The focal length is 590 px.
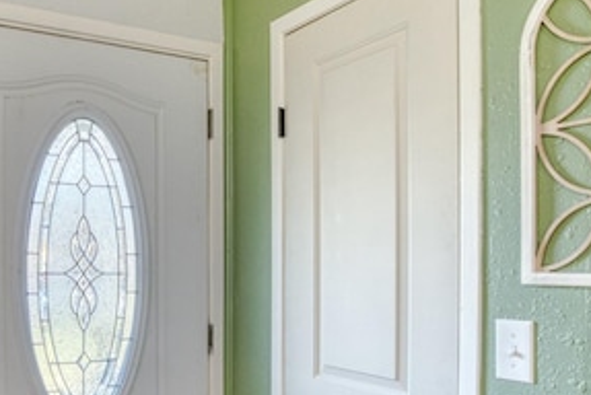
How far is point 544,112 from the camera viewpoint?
129 cm

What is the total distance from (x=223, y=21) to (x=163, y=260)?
33.1 inches

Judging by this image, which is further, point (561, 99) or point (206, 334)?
point (206, 334)

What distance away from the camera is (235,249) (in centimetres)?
200

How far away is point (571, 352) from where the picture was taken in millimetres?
1209

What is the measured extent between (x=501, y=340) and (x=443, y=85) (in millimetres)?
563

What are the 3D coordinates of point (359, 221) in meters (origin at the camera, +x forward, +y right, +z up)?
(1.61, 0.15, -0.07)

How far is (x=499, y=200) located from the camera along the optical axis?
1.34 m

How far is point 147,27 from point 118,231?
25.7 inches

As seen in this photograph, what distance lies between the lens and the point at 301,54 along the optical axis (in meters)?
1.82

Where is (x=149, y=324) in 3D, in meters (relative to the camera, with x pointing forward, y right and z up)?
(1.81, -0.47, -0.40)

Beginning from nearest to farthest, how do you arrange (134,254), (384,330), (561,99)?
(561,99)
(384,330)
(134,254)

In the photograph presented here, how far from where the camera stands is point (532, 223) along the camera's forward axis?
4.17 ft

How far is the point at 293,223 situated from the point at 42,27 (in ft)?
3.06

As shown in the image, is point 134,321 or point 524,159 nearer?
point 524,159

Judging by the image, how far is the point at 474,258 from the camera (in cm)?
136

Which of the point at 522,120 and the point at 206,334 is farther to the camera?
the point at 206,334

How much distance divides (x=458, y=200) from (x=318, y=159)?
0.46 meters

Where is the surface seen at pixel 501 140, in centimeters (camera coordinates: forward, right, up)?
(135, 39, 10)

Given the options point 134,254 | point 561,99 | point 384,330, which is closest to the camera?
point 561,99

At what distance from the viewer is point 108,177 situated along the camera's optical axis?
5.85ft

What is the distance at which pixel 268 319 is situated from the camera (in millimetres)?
1839

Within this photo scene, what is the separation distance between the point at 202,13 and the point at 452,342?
1.32 m
